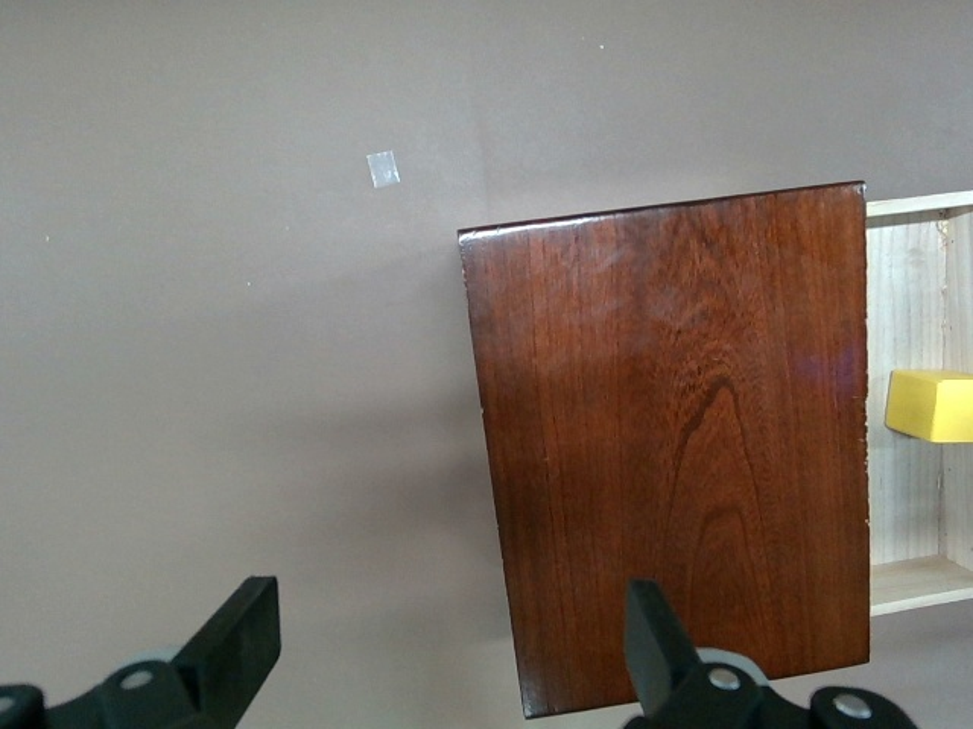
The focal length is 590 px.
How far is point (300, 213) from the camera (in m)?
0.547
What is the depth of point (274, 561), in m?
0.603
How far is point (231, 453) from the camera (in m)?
0.582
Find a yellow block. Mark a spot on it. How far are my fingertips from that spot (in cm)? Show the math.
Where the fingertips would meet: pixel (454, 593), depth ≈ 16.4 cm
Yellow block: pixel (931, 401), depth ≈ 44.7 cm
Ahead = object depth - fingertip depth = 44.7 - 16.4 = 28.3 cm
Right of the fingertips ≈ 34.7 cm
Down from the fingertips ≈ -3.9 cm
Distance = √(ahead² + right² + down²) = √(28.3² + 34.7² + (-3.9)²) = 44.9 cm
